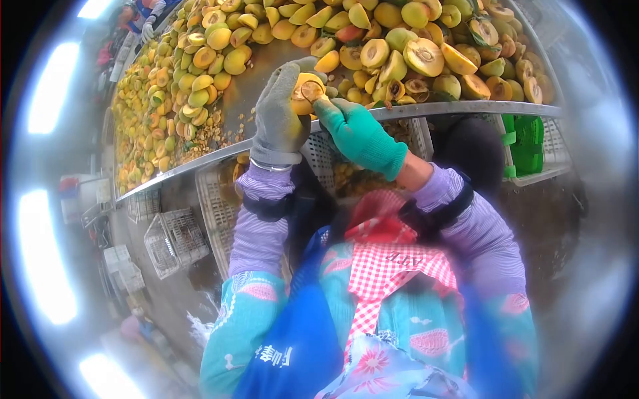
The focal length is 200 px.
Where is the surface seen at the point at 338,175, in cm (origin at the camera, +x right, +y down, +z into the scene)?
(3.7, -8.5, 78.4)

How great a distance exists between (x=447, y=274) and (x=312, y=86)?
0.291 metres

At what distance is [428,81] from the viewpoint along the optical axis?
0.272 m

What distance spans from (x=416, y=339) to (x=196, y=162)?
0.595 metres

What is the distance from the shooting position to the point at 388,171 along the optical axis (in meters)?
0.225

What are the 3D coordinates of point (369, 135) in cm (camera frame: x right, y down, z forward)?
(4.5, -7.0, 21.7)

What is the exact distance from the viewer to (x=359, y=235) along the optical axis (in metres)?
0.401

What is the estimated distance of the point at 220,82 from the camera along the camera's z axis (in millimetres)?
446

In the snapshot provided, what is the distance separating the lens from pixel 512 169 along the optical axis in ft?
1.193

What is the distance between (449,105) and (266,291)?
1.301 feet

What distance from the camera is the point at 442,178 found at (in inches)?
8.61

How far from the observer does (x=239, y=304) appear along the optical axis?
0.693 ft

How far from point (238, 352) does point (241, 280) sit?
0.118 m

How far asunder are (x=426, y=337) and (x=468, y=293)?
0.103m

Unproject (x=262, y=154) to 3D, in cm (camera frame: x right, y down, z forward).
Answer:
(-8.5, -5.5, 25.0)

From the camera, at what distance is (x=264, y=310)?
0.213 meters

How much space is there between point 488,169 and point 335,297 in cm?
28.4

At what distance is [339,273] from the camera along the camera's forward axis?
0.791 ft

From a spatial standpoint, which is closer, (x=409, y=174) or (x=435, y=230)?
(x=409, y=174)
